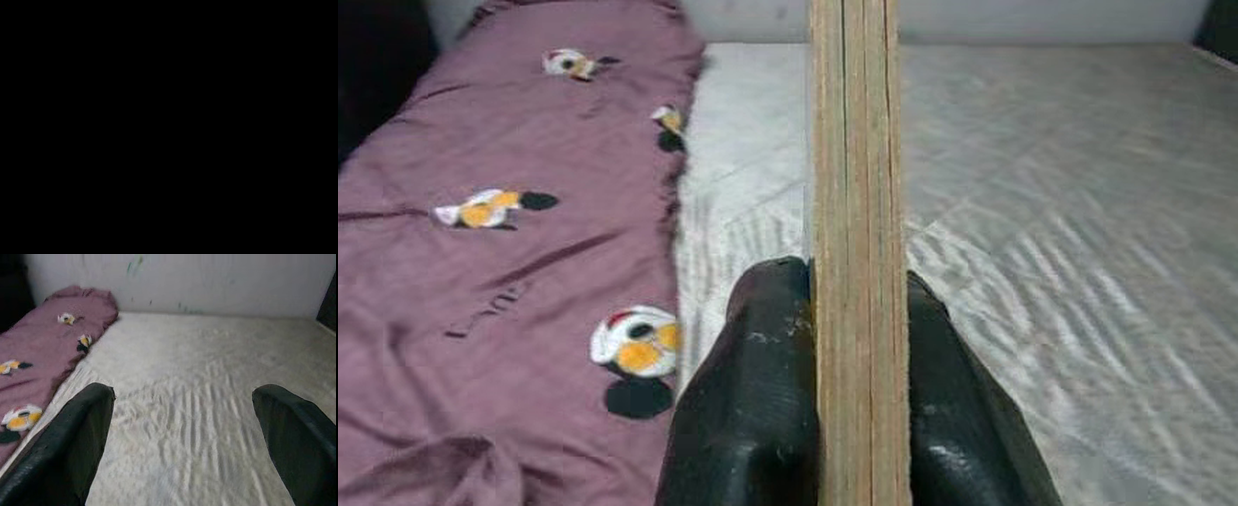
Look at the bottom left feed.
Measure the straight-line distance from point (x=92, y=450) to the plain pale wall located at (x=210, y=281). 53.5 in
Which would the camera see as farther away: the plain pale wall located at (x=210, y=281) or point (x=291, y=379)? the plain pale wall located at (x=210, y=281)
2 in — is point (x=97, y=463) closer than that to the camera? no
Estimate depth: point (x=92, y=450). 3.0 in
